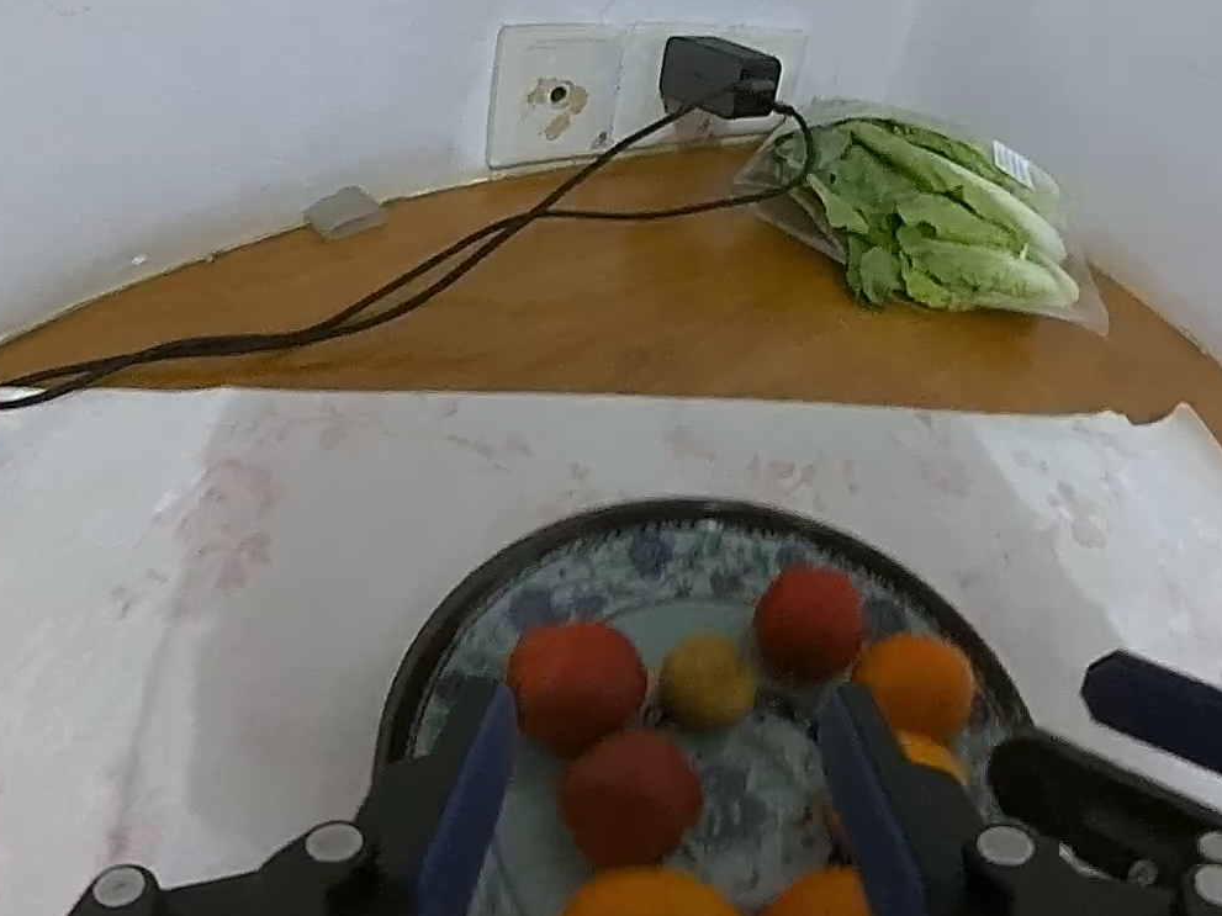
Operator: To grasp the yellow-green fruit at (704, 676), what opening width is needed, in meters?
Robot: 0.023 meters
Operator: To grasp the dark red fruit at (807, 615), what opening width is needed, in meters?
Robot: 0.029 meters
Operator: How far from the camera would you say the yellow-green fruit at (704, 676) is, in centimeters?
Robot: 18.0 centimeters
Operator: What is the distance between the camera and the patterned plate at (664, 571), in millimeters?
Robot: 218 millimeters
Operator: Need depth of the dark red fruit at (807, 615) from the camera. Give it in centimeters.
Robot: 19.2 centimeters
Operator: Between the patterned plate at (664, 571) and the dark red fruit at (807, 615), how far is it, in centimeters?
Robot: 4.6 centimeters
